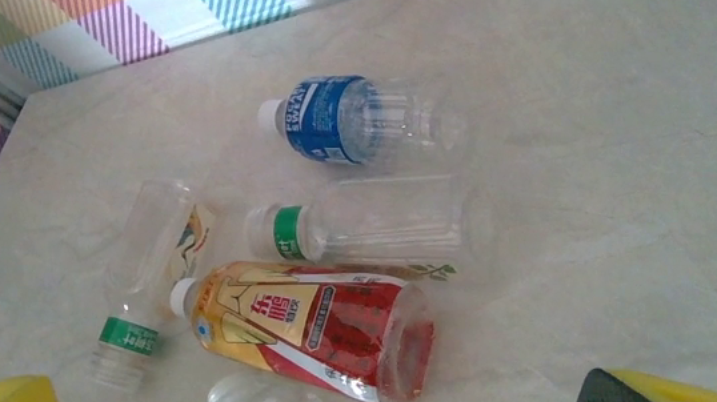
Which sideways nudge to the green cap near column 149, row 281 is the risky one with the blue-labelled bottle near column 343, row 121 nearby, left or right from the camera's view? right
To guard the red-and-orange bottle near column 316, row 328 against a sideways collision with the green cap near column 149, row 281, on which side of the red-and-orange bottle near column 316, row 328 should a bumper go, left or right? left
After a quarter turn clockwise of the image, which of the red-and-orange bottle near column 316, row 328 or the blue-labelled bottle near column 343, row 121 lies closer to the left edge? the red-and-orange bottle
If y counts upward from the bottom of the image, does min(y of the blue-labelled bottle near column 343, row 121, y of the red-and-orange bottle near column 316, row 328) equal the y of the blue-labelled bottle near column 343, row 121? no
